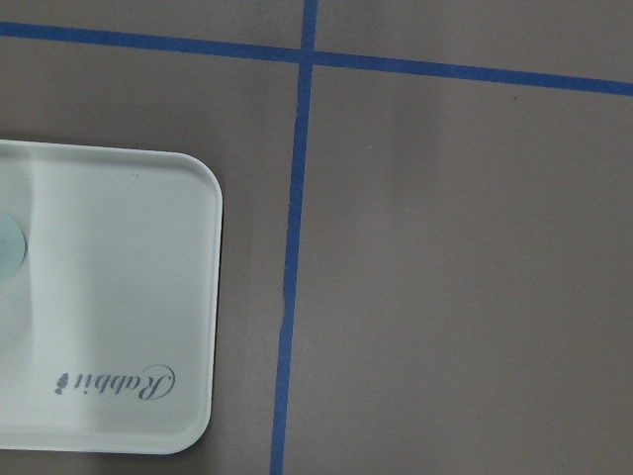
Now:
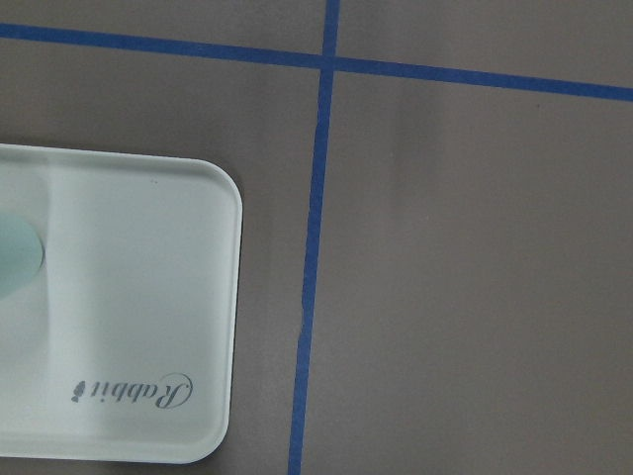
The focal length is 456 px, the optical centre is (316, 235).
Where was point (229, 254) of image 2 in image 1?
[211, 247]
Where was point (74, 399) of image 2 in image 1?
[58, 391]
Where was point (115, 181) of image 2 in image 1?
[96, 175]
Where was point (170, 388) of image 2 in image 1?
[153, 380]
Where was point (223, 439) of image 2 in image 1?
[205, 430]
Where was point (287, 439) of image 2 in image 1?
[269, 430]
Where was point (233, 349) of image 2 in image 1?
[215, 341]
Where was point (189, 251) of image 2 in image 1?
[170, 244]
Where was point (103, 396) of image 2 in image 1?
[86, 388]
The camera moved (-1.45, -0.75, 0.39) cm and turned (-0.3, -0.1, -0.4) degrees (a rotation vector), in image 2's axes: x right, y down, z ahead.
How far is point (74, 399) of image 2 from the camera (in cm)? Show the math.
Same point in image 1: (58, 391)
Lens distortion: small
Corrected for the turn = (58, 391) rotated by (0.3, 0.1, 0.4) degrees = (58, 386)
Shift in x = 58 - 74 = -16 px
Pixels from centre = 58 - 316 = -258 px
Depth = (focal length * move right - pixels from centre * move ahead) / shift = (456 * (-1.45) - (-258) * 0.39) / (-16) = (-661.2 - (-100.62)) / (-16) = -560.58 / (-16) = 35.0 cm
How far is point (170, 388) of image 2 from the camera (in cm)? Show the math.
Same point in image 1: (153, 380)
Lens distortion: small
Corrected for the turn = (153, 380) rotated by (0.3, 0.1, 0.4) degrees = (153, 376)
Shift in x = 153 - 170 = -17 px
Pixels from centre = 153 - 316 = -163 px
Depth = (focal length * move right - pixels from centre * move ahead) / shift = (456 * (-1.45) - (-163) * 0.39) / (-17) = (-661.2 - (-63.57)) / (-17) = -597.63 / (-17) = 35.2 cm
